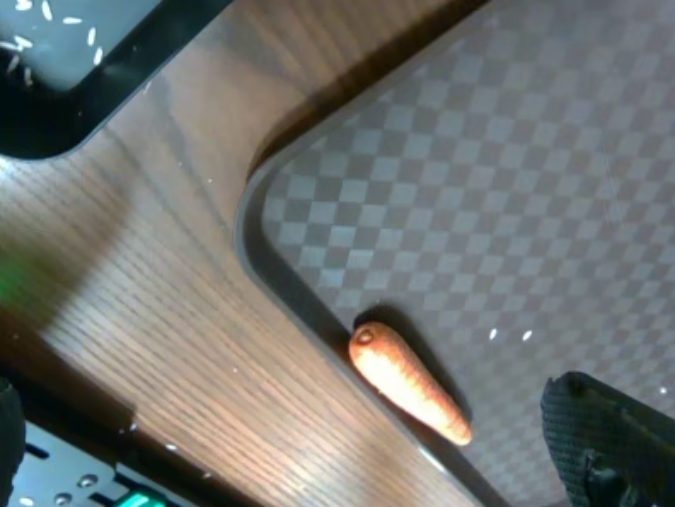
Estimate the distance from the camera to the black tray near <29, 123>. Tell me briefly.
Approximately 197mm.
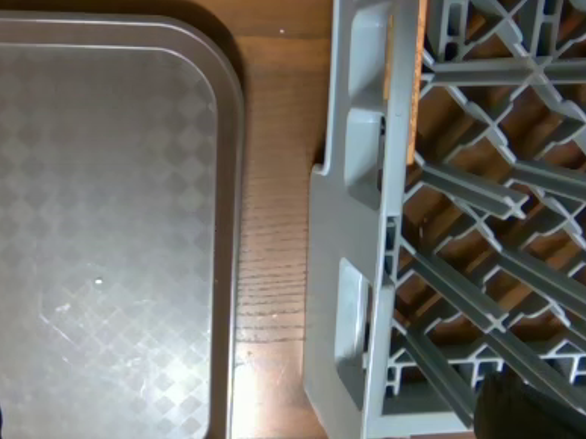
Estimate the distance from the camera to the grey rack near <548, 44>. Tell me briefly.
Approximately 253mm.
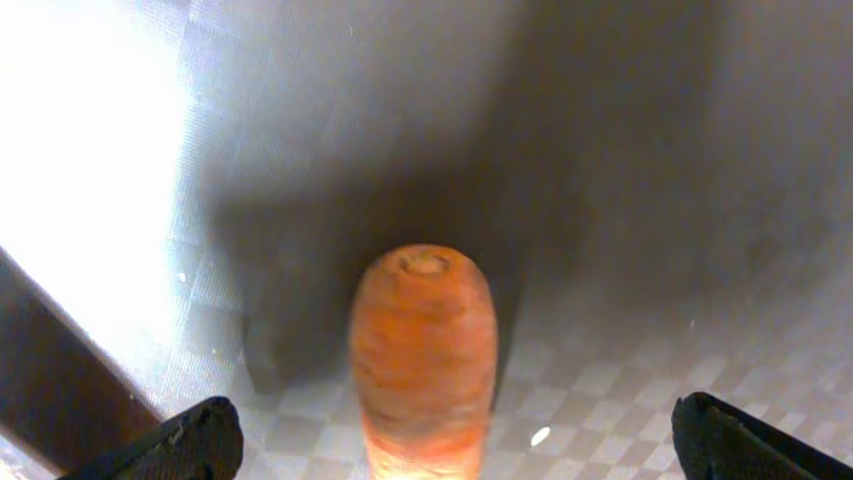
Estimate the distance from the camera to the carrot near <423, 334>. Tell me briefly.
Approximately 89mm.
